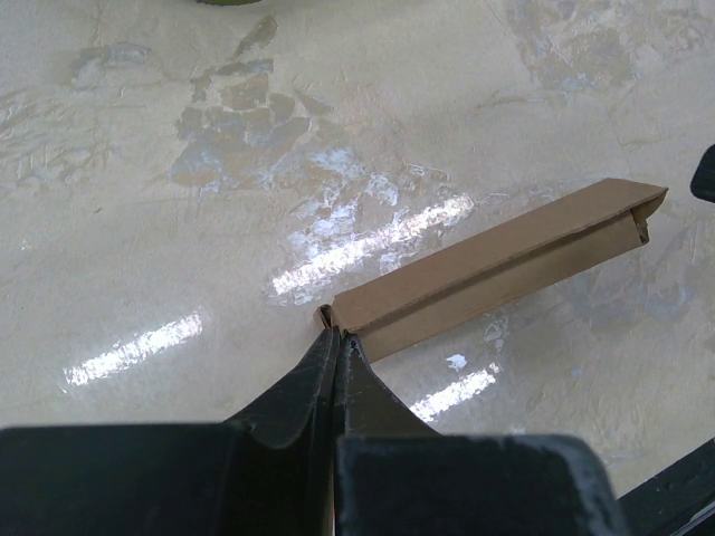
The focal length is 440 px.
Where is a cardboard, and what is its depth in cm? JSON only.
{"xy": [408, 306], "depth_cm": 14.8}
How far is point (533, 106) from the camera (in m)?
0.269
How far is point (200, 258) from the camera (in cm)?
23.1
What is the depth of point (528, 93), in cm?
27.0
